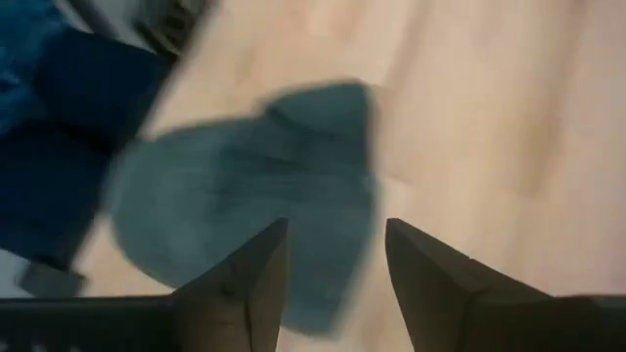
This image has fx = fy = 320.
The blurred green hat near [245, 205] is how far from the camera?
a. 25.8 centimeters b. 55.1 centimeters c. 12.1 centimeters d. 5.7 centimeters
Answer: a. 25.8 centimeters
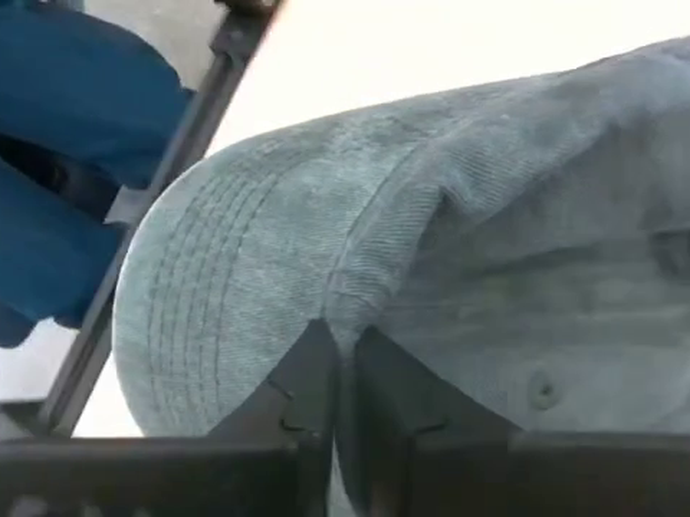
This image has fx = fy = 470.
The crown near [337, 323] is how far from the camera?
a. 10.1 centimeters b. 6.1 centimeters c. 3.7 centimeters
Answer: a. 10.1 centimeters
